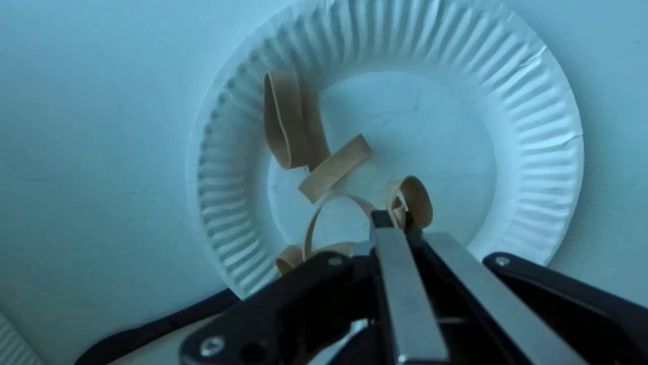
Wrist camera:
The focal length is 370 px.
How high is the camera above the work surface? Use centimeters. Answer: 21.4
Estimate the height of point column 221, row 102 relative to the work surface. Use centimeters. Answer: 1.7
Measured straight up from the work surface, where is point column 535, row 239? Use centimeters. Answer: 1.6
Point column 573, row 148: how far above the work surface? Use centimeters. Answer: 1.7
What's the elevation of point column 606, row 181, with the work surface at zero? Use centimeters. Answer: 0.0
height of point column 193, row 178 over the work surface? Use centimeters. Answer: 1.7
